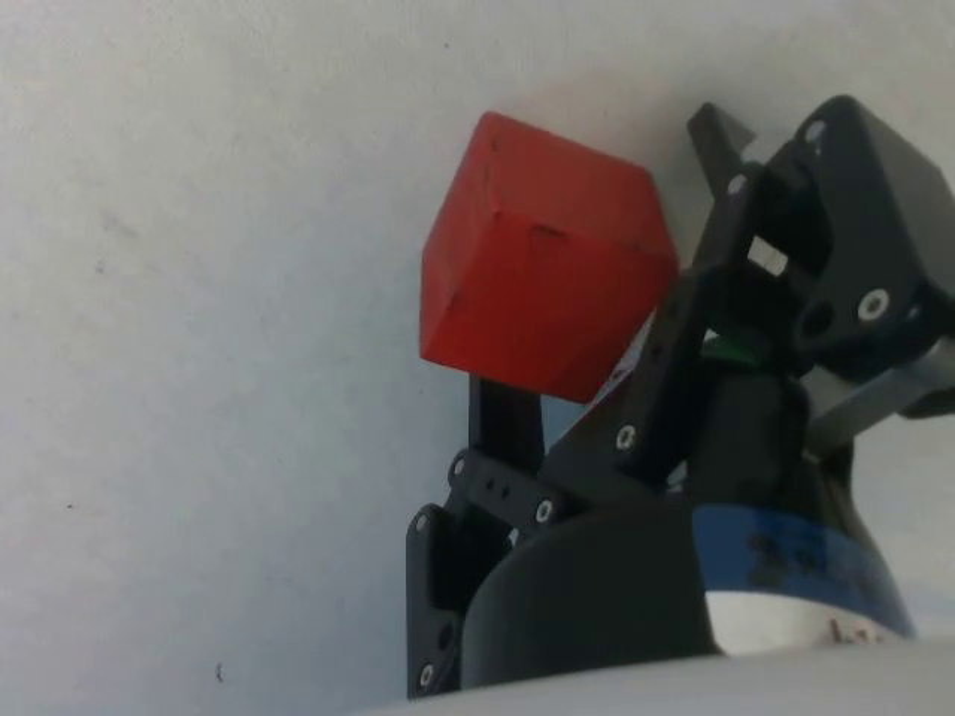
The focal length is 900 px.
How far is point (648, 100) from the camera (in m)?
0.24
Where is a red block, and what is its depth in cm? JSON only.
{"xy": [542, 279], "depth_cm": 21.3}
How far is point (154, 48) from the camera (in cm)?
22.3
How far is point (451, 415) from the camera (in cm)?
31.0
